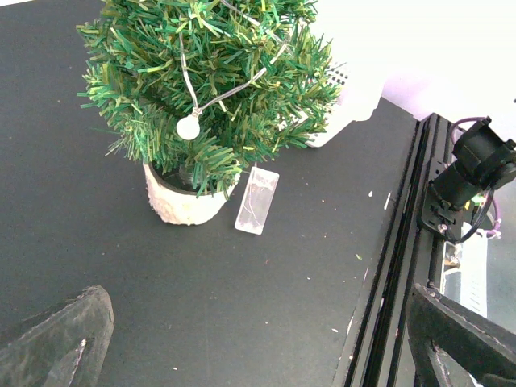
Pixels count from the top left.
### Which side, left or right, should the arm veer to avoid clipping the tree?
right

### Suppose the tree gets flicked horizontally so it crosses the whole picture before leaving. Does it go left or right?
right

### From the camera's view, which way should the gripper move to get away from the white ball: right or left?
right

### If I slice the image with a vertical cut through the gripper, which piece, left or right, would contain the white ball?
left

